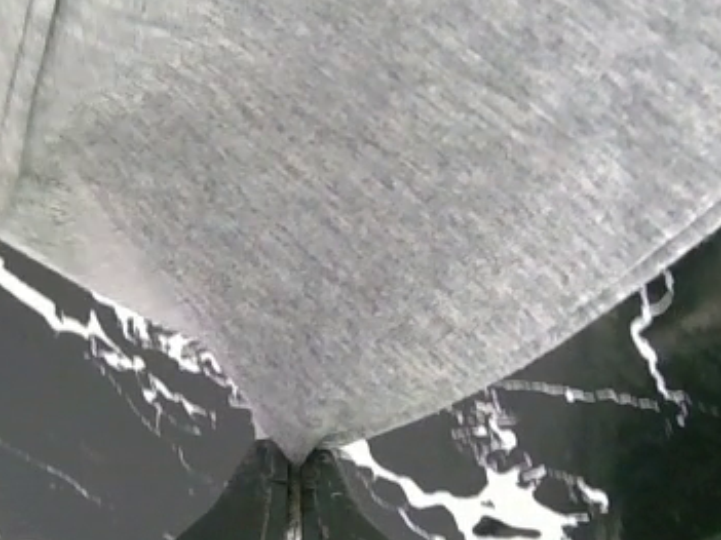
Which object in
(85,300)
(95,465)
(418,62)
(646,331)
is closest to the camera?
(418,62)

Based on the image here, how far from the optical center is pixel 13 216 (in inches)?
6.85

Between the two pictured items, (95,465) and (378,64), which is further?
(95,465)

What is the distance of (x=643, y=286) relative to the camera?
160mm

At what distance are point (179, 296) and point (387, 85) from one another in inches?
2.54

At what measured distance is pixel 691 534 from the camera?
19.6 centimetres

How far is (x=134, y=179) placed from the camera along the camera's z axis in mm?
164

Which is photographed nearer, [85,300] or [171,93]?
[171,93]

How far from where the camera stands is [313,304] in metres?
0.163

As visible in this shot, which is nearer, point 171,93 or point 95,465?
point 171,93

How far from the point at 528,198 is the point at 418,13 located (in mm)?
38

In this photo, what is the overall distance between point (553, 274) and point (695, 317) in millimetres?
32

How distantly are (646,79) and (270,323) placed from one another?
0.083 metres

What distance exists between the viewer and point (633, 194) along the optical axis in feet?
0.476

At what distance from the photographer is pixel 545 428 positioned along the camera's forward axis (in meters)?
0.186

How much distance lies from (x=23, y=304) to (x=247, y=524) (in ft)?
0.408

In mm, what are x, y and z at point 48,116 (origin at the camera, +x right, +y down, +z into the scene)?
(-63, -31, 161)

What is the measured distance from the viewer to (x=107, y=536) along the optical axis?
25.1cm

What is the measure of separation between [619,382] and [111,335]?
0.121m

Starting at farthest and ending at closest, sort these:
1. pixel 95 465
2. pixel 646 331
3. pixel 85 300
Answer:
1. pixel 95 465
2. pixel 85 300
3. pixel 646 331

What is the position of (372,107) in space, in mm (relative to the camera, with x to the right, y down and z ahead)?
(2, -29, 148)

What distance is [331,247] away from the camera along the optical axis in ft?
0.524

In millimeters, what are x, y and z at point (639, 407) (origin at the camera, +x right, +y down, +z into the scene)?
(61, 30, 177)
